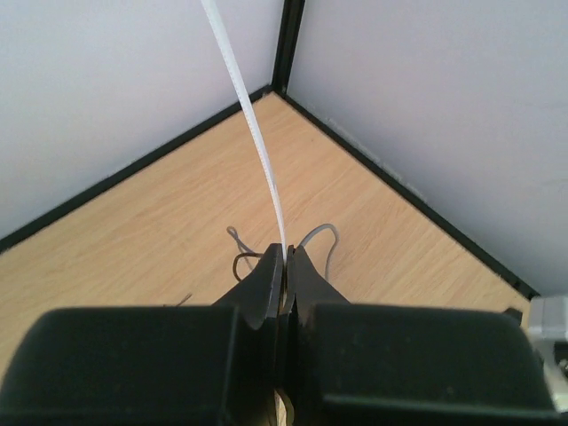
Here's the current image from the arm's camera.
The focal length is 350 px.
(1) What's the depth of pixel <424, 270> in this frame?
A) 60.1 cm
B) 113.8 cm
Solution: A
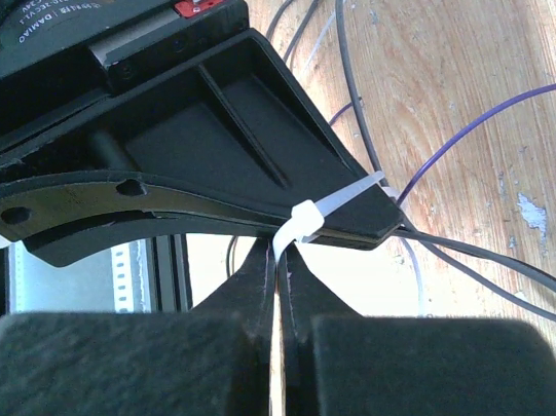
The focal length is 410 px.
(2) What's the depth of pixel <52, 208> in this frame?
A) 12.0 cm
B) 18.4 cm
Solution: A
